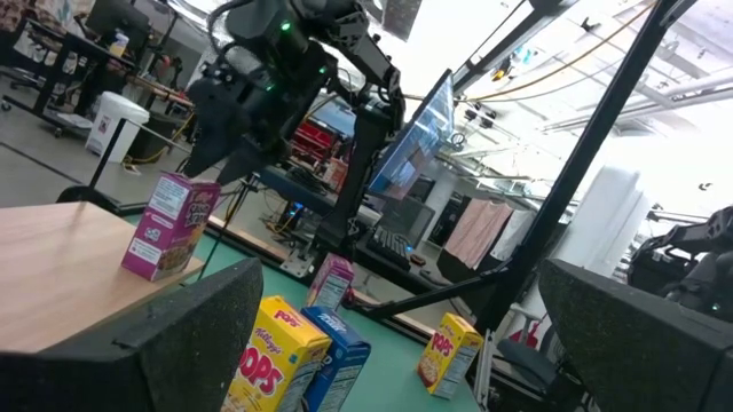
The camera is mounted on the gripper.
Work out how long the pink Raisin Bran box at (181, 204) is. Roughly is fine.

5 inches

width of the pink Raisin Bran box at (181, 204)? Roughly is fine.

3 inches

The pink cereal box at (335, 276) from the pink Raisin Bran box at (181, 204), distance? Roughly is fine.

10 inches

